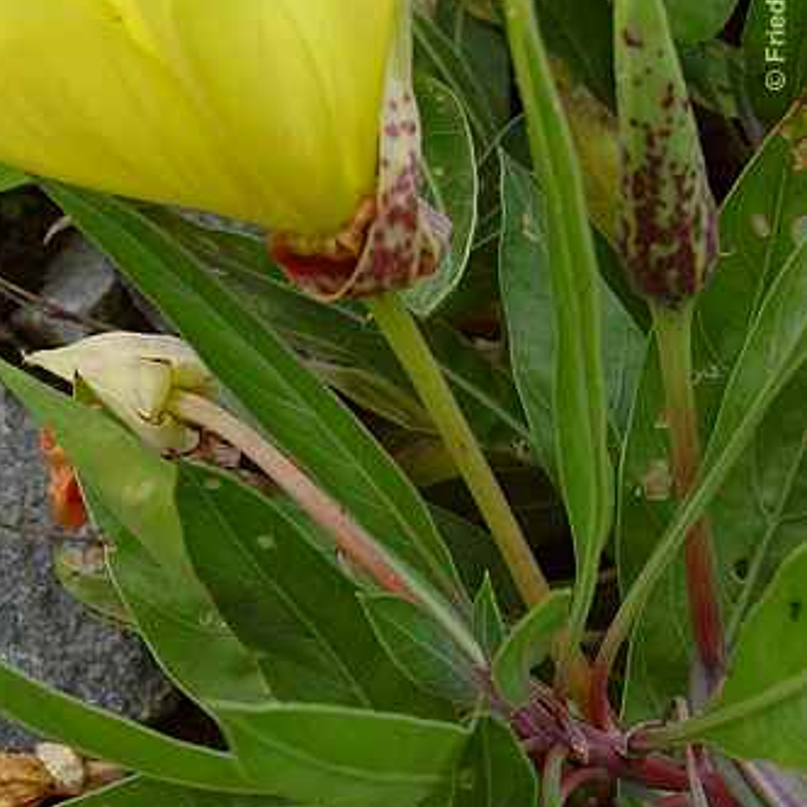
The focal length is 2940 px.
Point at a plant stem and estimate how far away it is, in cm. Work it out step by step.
Location: (686, 480)
Edges: (672, 309), (710, 689)
Span in pixels = √((710 − 672)² + (689 − 309)²) = 382 px
True span ≈ 5.7 cm
Distance from the camera = focal length × true span / span in pixels = 2940 × 5.7 / 382 = 43.9 cm
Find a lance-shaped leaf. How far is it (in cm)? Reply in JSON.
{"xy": [567, 283], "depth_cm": 39.8}
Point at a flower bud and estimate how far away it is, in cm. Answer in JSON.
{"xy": [657, 144], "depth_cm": 38.9}
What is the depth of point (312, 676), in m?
0.465
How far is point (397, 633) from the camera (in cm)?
45.2
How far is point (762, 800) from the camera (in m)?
0.473
